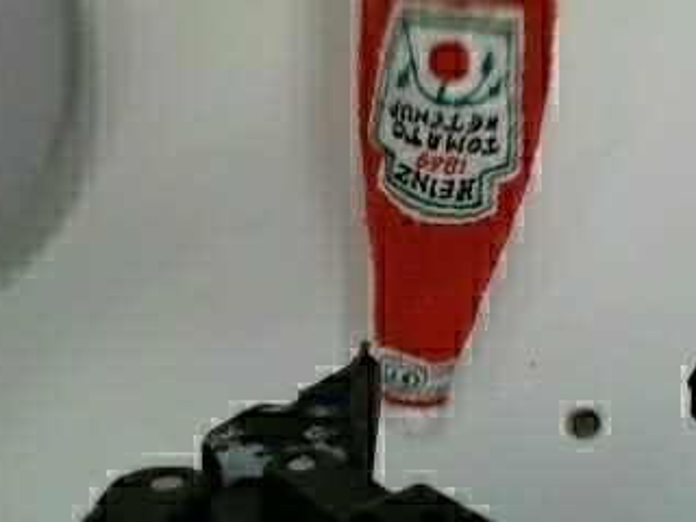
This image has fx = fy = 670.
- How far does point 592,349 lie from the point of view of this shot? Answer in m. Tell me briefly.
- From the lens, point 592,349 is about 0.251 m away.
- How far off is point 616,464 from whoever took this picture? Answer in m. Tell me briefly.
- The distance between the lens and point 616,464 is 0.244 m.
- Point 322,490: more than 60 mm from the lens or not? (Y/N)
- Y
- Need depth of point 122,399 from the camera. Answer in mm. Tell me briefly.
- Seen from the camera, point 122,399 lies at a depth of 276 mm.
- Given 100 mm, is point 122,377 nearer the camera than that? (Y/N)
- N
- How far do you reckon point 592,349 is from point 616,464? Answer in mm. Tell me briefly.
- Point 616,464 lies at a distance from point 592,349 of about 43 mm.
